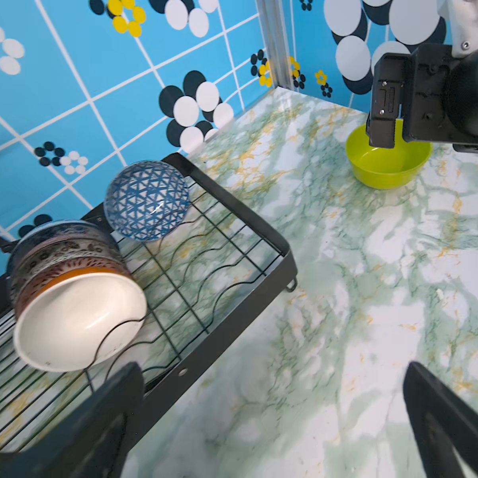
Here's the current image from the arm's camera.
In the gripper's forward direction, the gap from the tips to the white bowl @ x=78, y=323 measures 0.176 m.
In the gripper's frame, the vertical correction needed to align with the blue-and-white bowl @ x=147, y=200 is 0.061 m down.
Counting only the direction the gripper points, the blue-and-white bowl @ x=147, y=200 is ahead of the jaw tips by 0.310 m.
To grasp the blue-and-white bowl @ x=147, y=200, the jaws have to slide left.
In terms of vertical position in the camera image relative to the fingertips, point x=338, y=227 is further up.
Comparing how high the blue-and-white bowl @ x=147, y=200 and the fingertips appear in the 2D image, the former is higher.
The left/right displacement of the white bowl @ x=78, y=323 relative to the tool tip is 0.228 m left.
